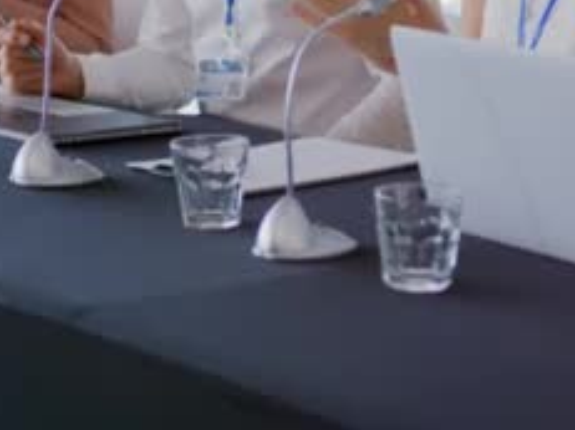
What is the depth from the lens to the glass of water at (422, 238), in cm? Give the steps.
Edge pixels: (417, 181), (417, 294)
Physical size across the line of sight ≈ 11.3 cm
Size in pixels = 294 − 181 = 113 px
Focal length ≈ 1980 px
Distance = focal length × physical size ÷ size in pixels = 1980 × 11.3 ÷ 113 = 198.0 cm
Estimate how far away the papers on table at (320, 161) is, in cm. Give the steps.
Edge pixels: (243, 183), (416, 157)
Physical size across the line of sight ≈ 23.4 cm
Size in pixels = √((416 − 243)² + (183 − 157)²) = 175 px
Distance = focal length × physical size ÷ size in pixels = 1980 × 23.4 ÷ 175 = 264.8 cm
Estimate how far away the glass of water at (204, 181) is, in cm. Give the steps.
Edge pixels: (209, 132), (209, 231)
Physical size across the line of sight ≈ 11.4 cm
Size in pixels = 231 − 132 = 99 px
Distance = focal length × physical size ÷ size in pixels = 1980 × 11.4 ÷ 99 = 228.0 cm
